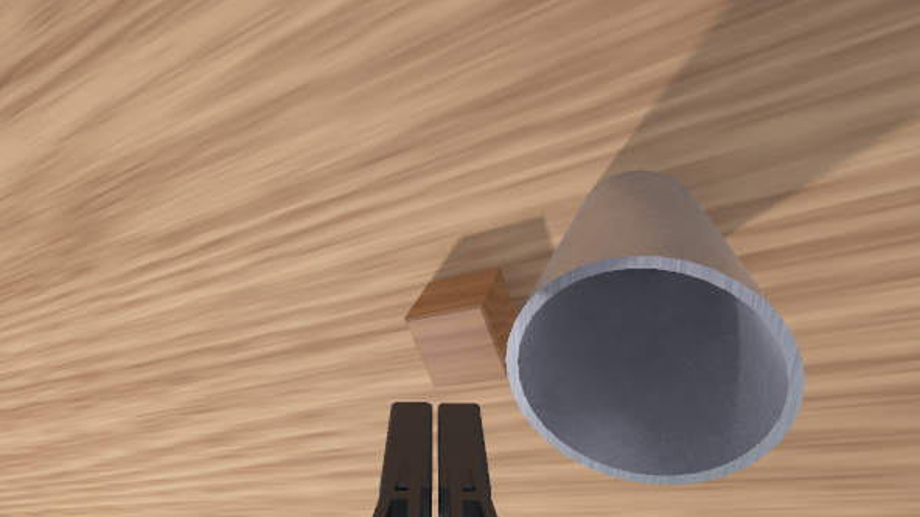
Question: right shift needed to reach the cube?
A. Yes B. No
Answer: A

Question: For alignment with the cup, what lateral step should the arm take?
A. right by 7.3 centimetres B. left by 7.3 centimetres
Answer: A

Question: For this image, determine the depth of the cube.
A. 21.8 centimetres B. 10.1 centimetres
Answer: A

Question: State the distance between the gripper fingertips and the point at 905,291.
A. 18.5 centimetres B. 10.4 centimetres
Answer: A

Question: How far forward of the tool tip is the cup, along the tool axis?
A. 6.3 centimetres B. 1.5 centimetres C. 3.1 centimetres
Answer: A

